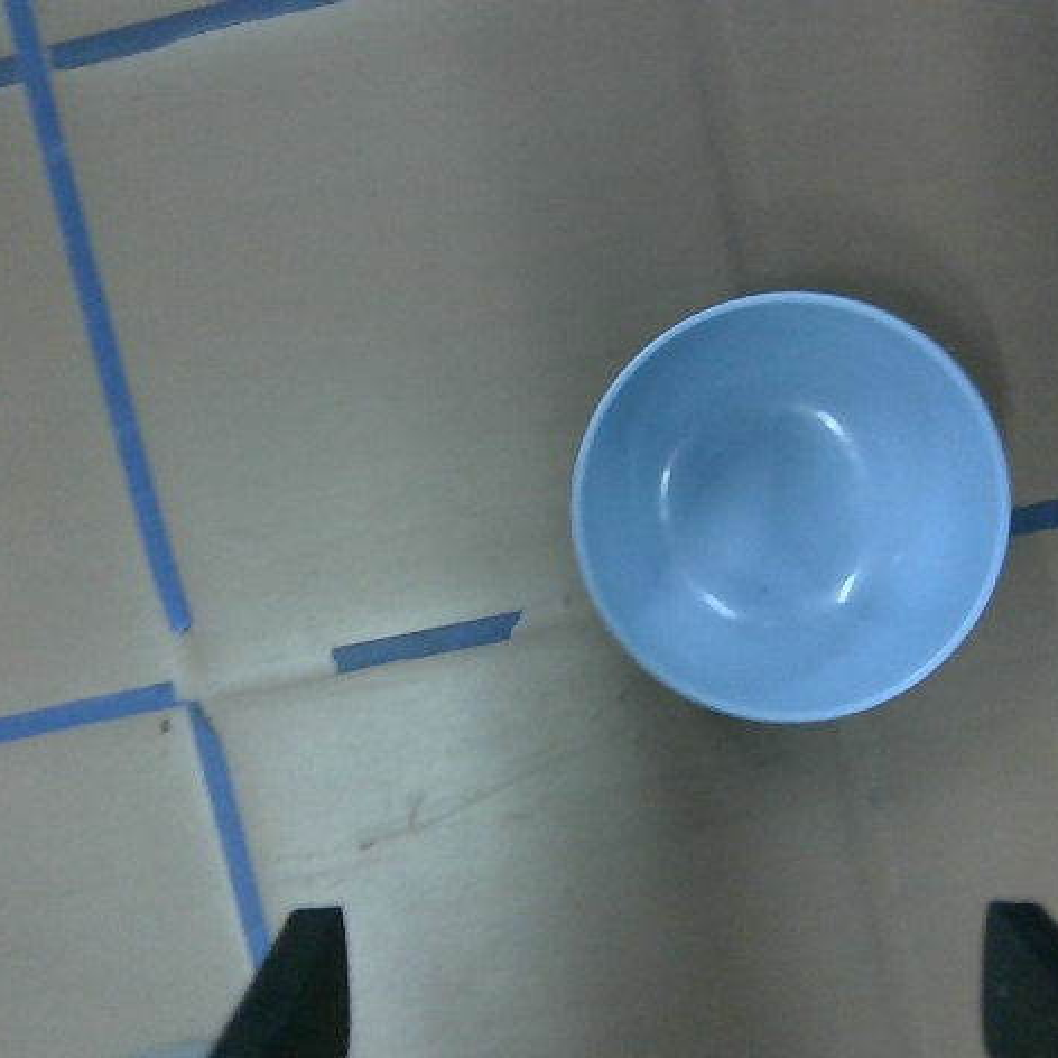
the blue bowl seen at (792, 498) est. width:
14 centimeters
